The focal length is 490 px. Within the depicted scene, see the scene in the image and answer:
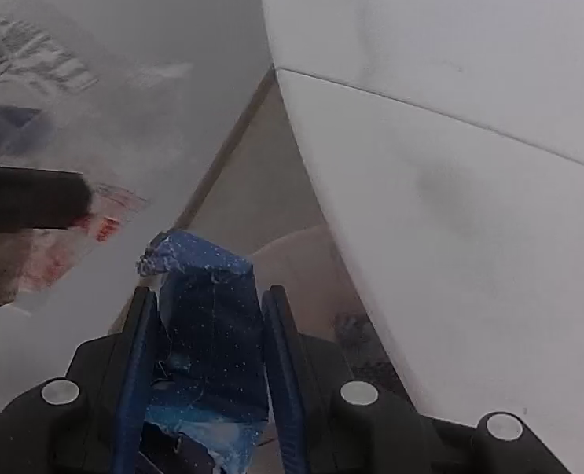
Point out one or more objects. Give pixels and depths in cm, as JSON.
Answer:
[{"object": "crumpled blue wrapper", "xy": [204, 371], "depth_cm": 10.7}]

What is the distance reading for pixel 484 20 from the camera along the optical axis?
0.846 feet

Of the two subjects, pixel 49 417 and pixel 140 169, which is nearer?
pixel 49 417

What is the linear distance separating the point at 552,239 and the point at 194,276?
17.3 cm

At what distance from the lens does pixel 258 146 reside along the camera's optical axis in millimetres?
1133

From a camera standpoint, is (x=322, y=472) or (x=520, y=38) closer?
(x=322, y=472)

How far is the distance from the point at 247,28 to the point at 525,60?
916 mm

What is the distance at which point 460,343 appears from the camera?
0.660 feet

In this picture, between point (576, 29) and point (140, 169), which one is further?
point (576, 29)

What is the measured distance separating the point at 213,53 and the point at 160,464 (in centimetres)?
99.2

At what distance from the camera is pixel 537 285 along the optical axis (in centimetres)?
20.2

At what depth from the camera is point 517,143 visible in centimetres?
22.8

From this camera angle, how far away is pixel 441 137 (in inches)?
9.33

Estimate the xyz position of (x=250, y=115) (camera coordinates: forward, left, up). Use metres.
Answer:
(1.171, 0.100, 0.301)

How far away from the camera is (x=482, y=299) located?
20.6 centimetres

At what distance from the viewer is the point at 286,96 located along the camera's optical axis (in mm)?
264

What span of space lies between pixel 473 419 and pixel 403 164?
125 mm

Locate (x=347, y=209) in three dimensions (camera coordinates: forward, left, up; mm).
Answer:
(233, -27, 13)
